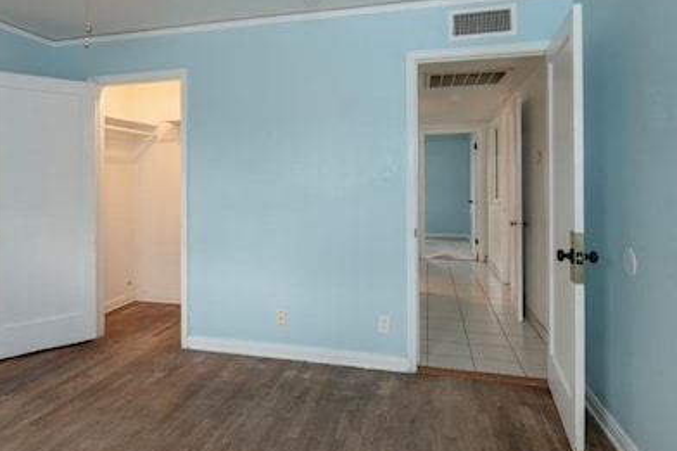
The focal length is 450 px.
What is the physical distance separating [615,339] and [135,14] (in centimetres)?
352

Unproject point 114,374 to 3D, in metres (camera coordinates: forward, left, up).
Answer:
(2.99, 1.51, -0.98)

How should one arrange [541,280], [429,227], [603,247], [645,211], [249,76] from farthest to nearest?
[429,227]
[541,280]
[249,76]
[603,247]
[645,211]

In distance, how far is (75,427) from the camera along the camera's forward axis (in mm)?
2346

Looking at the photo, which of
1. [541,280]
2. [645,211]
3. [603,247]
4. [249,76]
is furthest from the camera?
[541,280]

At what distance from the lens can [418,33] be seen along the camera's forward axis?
3.02m

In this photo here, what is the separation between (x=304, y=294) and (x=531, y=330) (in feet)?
7.00

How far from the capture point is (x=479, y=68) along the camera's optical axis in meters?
3.97

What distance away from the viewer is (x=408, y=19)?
3.02m

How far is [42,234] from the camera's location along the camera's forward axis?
3196mm

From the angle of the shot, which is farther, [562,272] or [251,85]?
[251,85]

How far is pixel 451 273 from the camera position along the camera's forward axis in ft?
22.4

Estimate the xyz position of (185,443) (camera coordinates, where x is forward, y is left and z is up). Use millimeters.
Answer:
(2274, 770, -1062)

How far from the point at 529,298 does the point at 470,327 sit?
76 cm

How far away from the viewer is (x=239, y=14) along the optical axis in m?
3.08

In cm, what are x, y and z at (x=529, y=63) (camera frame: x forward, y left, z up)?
(394, -161, 141)

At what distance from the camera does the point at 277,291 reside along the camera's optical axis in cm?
336

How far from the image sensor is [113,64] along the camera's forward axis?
340cm

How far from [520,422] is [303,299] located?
4.89 feet

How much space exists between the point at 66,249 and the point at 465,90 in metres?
4.34

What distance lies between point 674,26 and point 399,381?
7.74ft

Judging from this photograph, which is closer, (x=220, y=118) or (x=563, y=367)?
(x=563, y=367)
